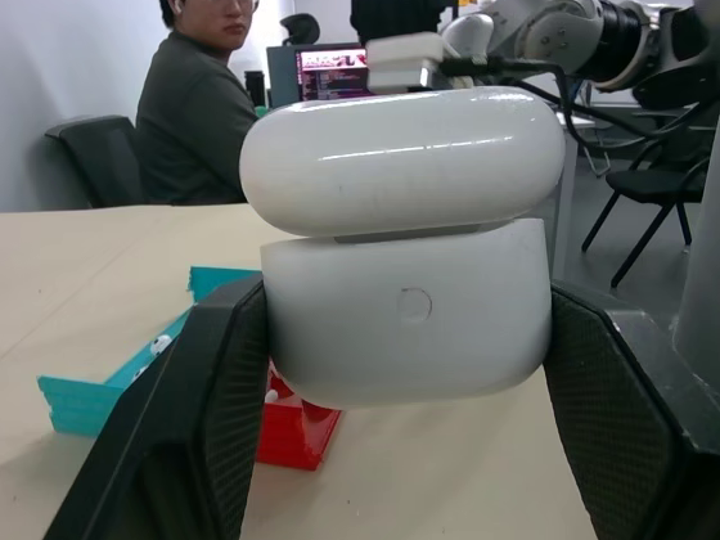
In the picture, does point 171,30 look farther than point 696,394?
Yes

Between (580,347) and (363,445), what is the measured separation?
24.7 centimetres

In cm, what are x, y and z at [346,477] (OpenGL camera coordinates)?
(-0.8, -11.8, -28.7)

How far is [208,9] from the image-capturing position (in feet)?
3.059

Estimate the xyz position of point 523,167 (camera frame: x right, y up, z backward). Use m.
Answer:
(0.026, 0.016, -0.080)

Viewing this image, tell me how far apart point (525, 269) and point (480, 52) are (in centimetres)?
28.3

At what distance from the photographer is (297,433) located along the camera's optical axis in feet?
0.903

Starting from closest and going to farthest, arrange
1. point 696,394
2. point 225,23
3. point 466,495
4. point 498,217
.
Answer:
point 696,394 → point 498,217 → point 466,495 → point 225,23

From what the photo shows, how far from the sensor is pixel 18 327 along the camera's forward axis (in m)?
0.467

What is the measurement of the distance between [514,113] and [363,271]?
3.6 cm

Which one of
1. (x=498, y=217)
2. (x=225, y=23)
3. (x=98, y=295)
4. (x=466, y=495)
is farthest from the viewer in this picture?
(x=225, y=23)

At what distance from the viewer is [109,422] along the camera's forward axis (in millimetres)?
63

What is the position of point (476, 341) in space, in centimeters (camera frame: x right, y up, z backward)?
(2.0, -1.2, -8.6)

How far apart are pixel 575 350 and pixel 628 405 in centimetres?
2.0

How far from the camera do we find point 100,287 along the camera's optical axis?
21.42 inches

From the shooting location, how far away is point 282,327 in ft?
0.298

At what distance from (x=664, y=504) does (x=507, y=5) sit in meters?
0.351

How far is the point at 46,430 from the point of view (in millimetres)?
330

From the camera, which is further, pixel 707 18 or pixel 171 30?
pixel 171 30

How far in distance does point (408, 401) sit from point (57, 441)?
1.035 feet

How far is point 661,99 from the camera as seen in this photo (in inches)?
14.71

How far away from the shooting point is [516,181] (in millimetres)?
80

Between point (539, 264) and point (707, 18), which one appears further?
point (707, 18)
